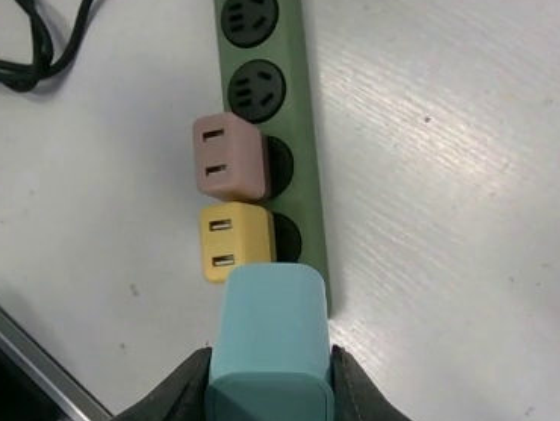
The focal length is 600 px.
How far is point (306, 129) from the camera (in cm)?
35.0
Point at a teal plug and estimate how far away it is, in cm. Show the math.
Pixel: (276, 330)
Endpoints: (209, 382), (329, 382)
Apparent size = 329 - 209 = 120 px
Real size ≈ 2.5 cm
Depth = focal length · real size / apparent size = 600 · 2.5 / 120 = 12.5 cm
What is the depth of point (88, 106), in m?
0.427
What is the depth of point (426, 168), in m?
0.339
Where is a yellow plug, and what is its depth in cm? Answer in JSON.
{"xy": [236, 229], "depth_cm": 29.7}
